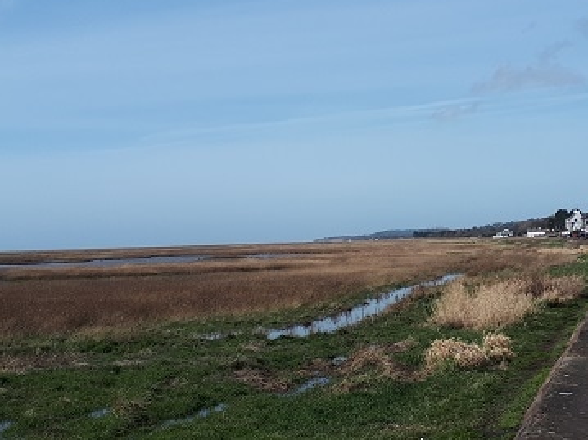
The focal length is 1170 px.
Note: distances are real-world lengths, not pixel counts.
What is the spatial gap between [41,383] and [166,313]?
618 inches

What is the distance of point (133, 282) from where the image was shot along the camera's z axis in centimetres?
6026

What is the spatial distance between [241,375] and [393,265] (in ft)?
185

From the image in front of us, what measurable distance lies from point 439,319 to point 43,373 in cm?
808

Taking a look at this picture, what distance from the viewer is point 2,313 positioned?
38.0 meters

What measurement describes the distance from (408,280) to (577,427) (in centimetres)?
4658

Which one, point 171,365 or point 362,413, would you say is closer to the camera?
point 362,413

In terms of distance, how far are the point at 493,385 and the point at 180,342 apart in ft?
42.3

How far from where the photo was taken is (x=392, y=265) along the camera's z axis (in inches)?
2978

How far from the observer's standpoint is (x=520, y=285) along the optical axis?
29.4 m

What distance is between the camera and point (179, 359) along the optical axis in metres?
22.6

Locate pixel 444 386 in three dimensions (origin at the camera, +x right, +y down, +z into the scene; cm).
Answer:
(198, 219, 1525)

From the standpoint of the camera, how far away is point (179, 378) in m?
19.4

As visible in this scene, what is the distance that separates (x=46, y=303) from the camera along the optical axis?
4279 cm

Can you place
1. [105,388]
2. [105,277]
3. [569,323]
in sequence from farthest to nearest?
[105,277] > [569,323] > [105,388]

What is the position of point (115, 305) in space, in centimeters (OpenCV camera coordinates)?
(-598, 287, 4016)

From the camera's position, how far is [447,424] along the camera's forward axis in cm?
1181

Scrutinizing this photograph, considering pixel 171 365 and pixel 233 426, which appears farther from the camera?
pixel 171 365

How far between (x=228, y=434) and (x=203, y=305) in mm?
25396

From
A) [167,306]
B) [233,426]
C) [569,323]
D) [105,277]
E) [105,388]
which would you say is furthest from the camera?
[105,277]

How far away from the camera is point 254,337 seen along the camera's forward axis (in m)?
26.5

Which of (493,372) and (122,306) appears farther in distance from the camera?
(122,306)

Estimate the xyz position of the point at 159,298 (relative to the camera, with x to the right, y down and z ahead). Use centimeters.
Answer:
(-481, 284, 4279)
